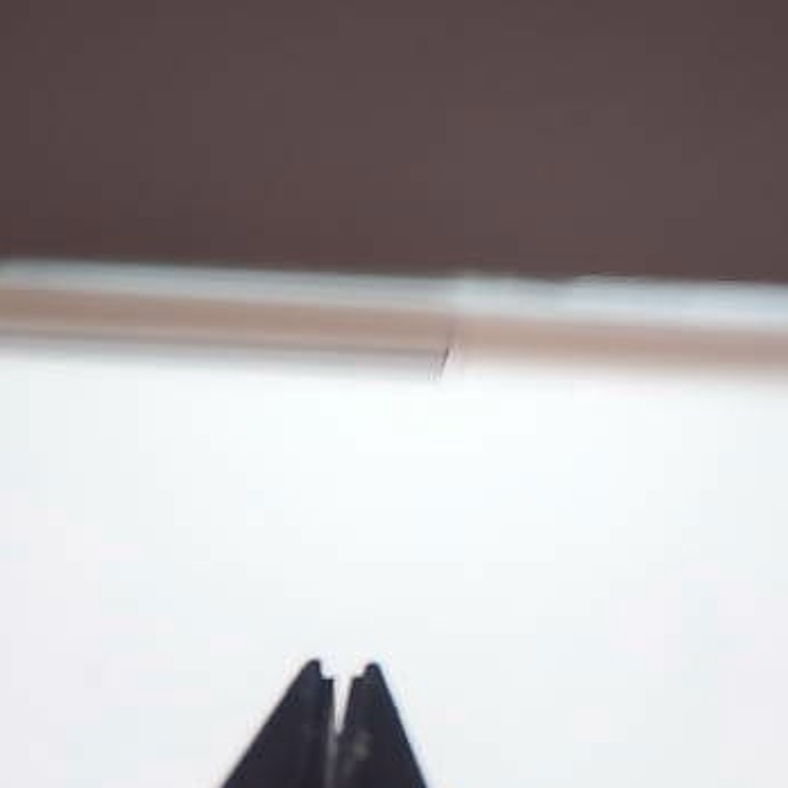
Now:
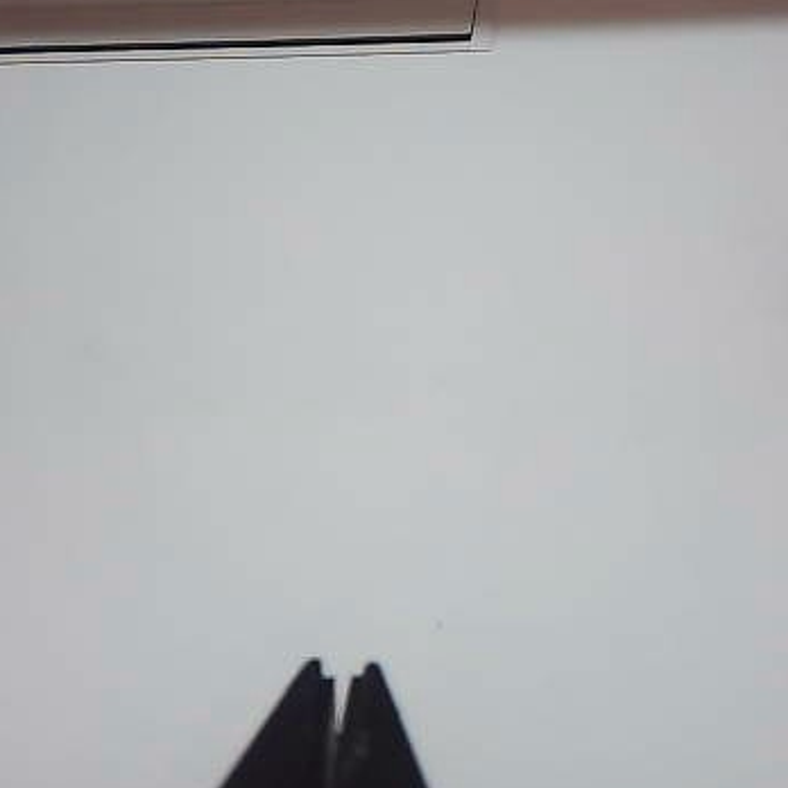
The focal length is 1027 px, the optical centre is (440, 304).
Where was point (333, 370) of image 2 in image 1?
hidden
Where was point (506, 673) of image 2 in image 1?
out of view
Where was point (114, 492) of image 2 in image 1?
out of view
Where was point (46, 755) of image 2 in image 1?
out of view
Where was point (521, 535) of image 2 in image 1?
out of view
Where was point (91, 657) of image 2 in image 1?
out of view
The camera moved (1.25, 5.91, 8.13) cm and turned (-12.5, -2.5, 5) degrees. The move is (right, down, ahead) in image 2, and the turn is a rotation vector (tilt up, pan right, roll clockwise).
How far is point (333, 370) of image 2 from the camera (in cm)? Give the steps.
In image 1: hidden, so can't triangulate
Estimated depth ≈ 36.2 cm
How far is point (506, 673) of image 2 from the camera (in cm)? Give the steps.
In image 1: out of view, so can't triangulate
Estimated depth ≈ 25.4 cm
